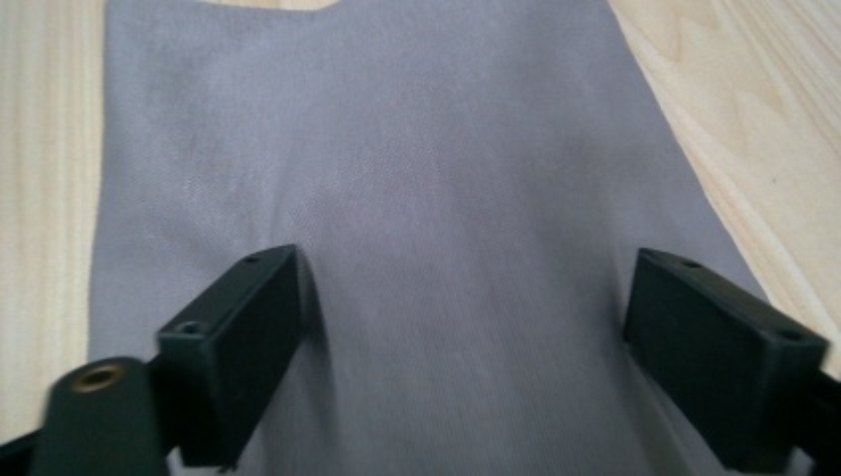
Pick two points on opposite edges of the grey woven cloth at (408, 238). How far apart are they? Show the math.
Actual size ≈ 18.4 cm
Edge pixels: (96, 238), (728, 238)
Size in the image = 728 - 96 = 632 px
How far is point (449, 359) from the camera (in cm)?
9.1
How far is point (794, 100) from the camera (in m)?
0.14
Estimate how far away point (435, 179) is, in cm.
10.7
